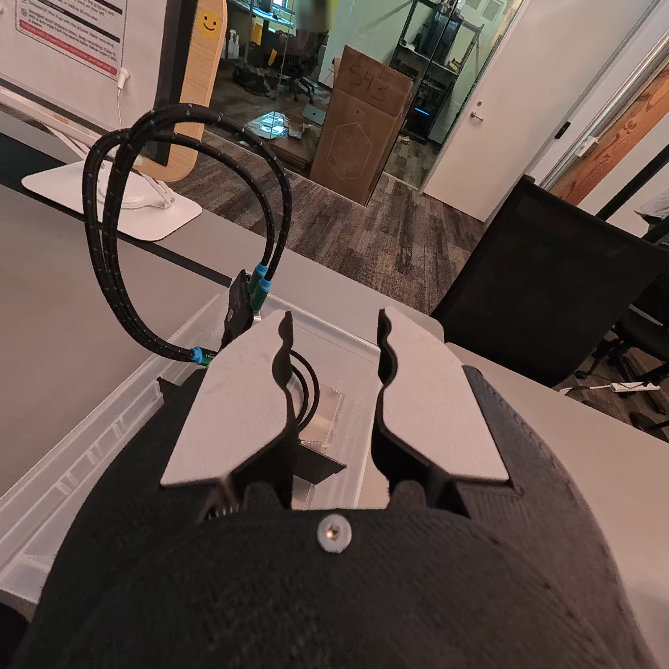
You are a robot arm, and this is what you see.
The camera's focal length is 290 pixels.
Operator: How much farther than pixel x=468, y=653 is pixel x=602, y=81 from the camera?
Robot: ~2.58 m
Operator: What's the depth of pixel x=149, y=297 in this frame?
Robot: ~0.42 m
Operator: Of pixel x=590, y=358 and pixel x=209, y=466, which sits deeper in the scene?
Robot: pixel x=590, y=358
Operator: What is the depth value of pixel x=614, y=11?
Robot: ~2.39 m
Operator: what depth is pixel x=294, y=170 at
Robot: ~2.69 m
